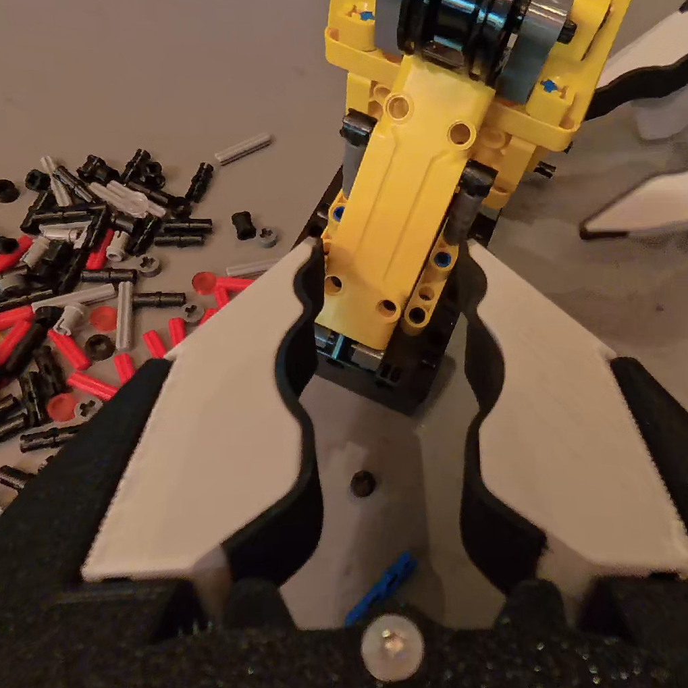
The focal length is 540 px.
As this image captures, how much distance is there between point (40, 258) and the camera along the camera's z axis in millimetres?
185

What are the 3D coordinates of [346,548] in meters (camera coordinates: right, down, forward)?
(0.002, 0.058, 0.163)

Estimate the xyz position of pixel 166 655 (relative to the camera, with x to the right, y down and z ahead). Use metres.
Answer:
(-0.016, 0.029, 0.056)

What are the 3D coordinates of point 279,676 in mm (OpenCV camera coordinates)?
(-5, 30, 53)

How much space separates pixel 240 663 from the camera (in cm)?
5.4

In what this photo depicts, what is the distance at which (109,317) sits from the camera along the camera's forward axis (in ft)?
0.59

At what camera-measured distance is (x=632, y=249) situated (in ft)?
0.71

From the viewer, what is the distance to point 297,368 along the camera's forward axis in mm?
104

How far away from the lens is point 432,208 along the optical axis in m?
0.13

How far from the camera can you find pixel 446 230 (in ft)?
0.47

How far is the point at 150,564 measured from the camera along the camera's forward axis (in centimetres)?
6.8

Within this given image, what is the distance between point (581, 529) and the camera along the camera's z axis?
0.07 m
